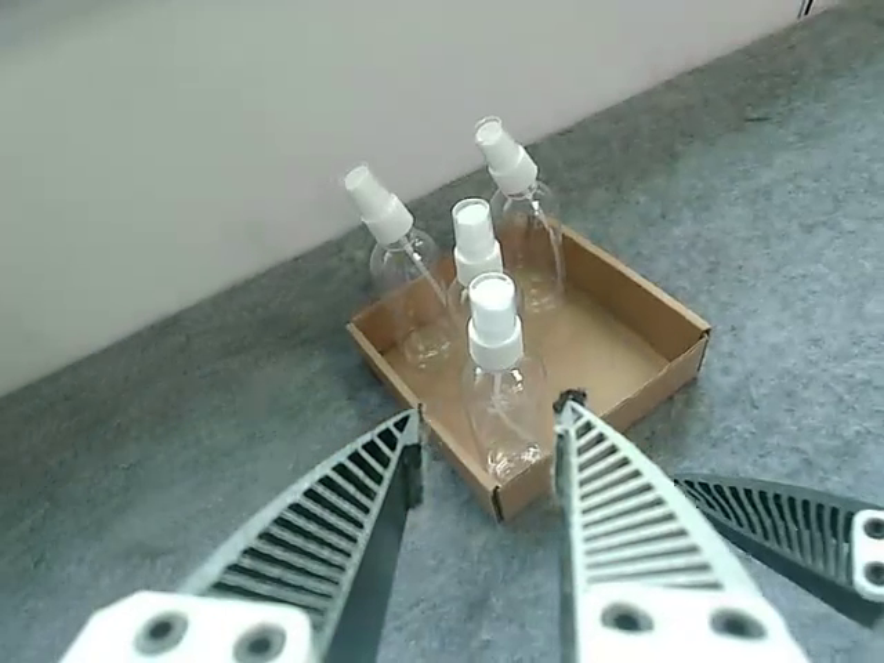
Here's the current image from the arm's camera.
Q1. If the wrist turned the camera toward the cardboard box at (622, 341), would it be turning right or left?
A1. right

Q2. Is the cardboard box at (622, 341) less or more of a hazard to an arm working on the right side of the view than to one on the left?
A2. more

